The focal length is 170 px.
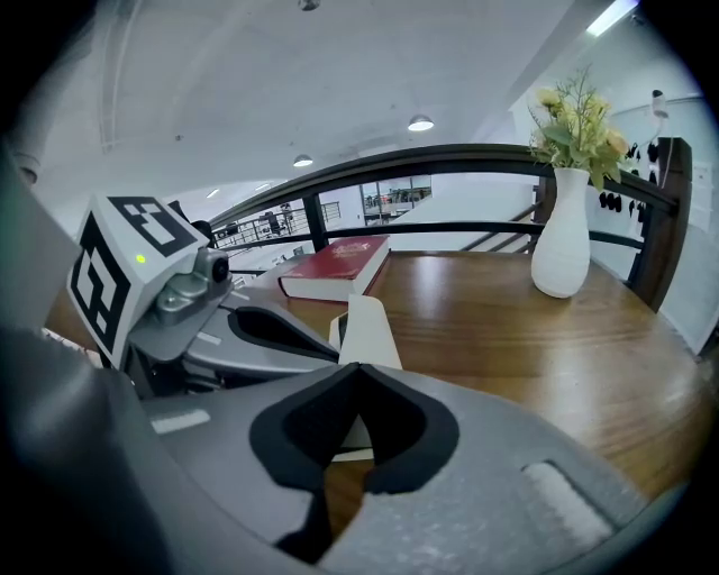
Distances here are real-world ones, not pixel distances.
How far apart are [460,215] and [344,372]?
2.031m

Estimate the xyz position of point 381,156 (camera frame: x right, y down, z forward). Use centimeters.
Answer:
(5.9, -37.1, 43.1)

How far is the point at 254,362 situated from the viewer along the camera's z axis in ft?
0.262

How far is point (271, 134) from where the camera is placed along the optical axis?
2.906m

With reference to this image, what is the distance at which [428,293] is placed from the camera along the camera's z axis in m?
0.273

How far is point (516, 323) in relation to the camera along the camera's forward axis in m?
0.172

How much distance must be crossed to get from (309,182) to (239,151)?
14.848 ft

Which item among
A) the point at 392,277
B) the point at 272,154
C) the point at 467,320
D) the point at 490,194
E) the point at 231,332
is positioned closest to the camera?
the point at 231,332

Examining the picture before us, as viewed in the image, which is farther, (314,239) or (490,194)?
(490,194)

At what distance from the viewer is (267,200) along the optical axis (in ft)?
2.128

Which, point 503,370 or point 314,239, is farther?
point 314,239

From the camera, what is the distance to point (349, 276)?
263 millimetres

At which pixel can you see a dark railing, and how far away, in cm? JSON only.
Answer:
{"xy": [449, 163], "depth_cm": 37.7}

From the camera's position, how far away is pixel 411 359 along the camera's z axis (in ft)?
0.555

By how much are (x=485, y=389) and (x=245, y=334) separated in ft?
0.659

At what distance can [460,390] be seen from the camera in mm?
68

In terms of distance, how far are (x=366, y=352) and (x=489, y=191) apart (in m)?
2.158

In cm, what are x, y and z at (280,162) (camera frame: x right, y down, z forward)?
(-226.2, -335.4, 388.1)
